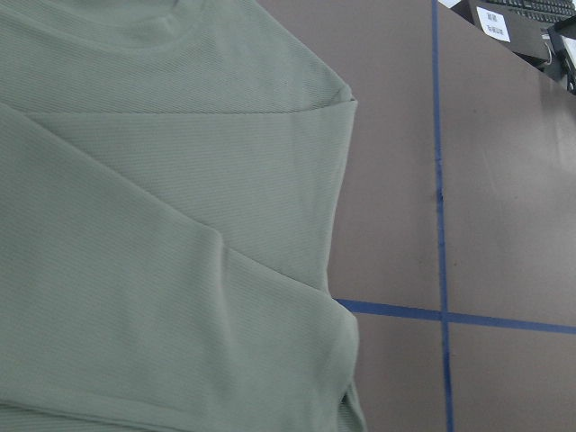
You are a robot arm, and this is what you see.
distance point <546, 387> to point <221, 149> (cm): 48.1
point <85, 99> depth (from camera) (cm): 28.2
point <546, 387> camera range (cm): 50.4
